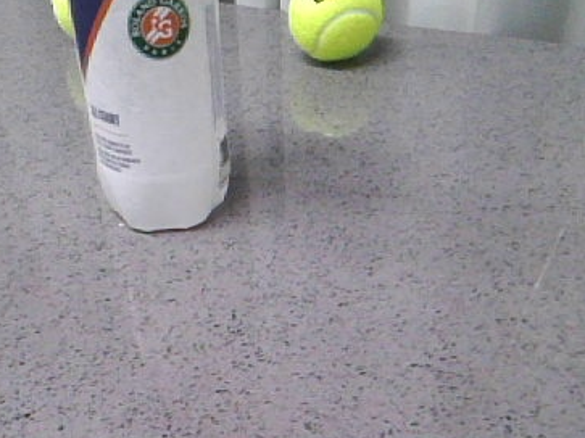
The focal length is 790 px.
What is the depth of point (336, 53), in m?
0.581
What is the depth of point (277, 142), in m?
0.511
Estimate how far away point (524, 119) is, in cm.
50.6
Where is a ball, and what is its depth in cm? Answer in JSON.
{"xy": [336, 5], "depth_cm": 55.6}
